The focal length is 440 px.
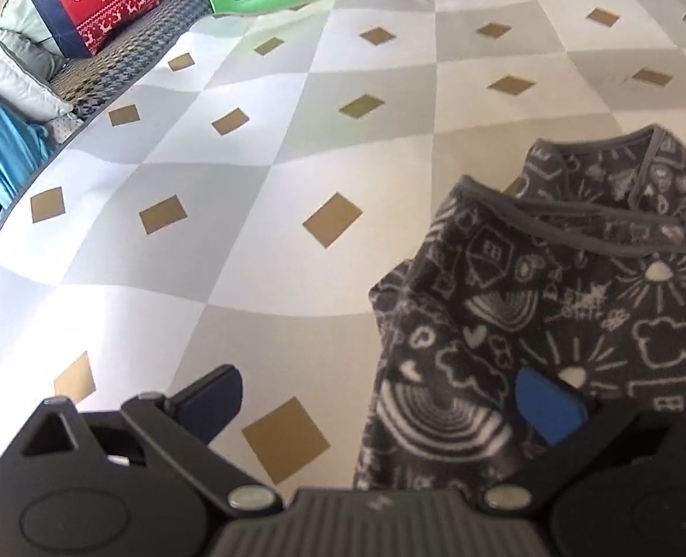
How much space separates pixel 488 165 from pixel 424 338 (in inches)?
7.59

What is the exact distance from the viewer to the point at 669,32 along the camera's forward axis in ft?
1.327

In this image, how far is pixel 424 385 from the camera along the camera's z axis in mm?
199

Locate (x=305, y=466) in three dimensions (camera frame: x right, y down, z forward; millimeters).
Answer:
(-24, 114, 245)

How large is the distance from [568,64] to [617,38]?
0.374 feet

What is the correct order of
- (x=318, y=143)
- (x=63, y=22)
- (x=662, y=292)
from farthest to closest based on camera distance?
(x=63, y=22), (x=318, y=143), (x=662, y=292)

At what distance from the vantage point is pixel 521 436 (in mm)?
171

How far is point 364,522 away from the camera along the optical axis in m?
0.056

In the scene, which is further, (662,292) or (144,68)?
(144,68)

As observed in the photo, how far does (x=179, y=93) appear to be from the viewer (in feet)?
1.935

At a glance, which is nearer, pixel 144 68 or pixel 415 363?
pixel 415 363

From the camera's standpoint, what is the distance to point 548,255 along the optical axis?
8.96 inches

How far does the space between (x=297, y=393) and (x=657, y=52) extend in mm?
572

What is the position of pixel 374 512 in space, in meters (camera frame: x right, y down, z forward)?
(0.004, 0.035, 0.058)

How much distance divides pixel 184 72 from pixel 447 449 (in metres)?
0.690

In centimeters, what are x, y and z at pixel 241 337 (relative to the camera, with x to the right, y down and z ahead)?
(-7.4, 4.3, 30.8)

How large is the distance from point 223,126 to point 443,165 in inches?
12.06

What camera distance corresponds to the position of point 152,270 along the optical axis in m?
0.349

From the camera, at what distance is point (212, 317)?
0.320 m

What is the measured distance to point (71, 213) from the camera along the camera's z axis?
0.419 m

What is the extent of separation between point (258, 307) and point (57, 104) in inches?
16.62

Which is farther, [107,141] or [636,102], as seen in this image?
[107,141]

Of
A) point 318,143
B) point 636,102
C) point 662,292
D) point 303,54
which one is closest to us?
point 662,292
